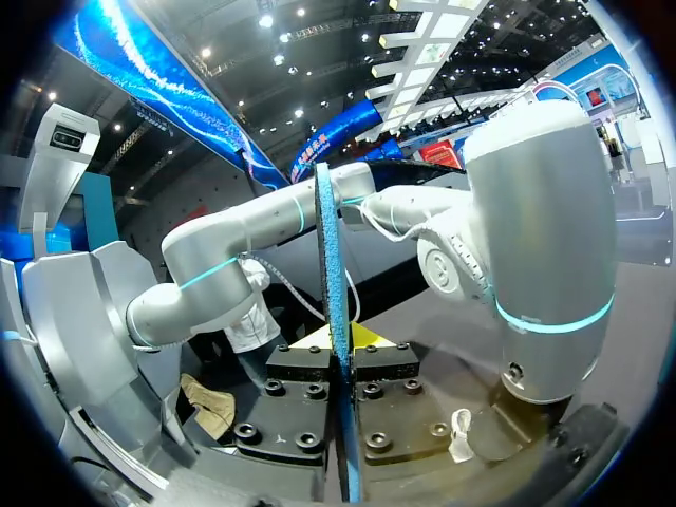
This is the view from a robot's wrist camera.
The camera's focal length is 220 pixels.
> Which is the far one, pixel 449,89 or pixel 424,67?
pixel 449,89
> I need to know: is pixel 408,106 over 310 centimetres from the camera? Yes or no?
yes
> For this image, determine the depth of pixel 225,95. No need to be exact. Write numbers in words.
four hundred twenty-eight centimetres
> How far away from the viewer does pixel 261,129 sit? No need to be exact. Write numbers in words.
five hundred ninety-six centimetres
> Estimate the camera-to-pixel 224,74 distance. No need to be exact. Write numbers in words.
three hundred seventy centimetres
